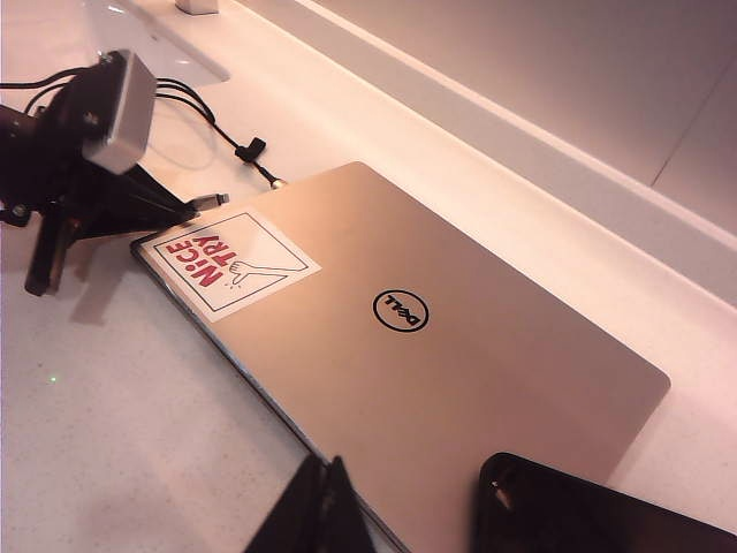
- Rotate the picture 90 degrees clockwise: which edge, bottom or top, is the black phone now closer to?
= bottom
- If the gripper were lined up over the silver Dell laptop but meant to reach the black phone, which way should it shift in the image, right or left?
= right
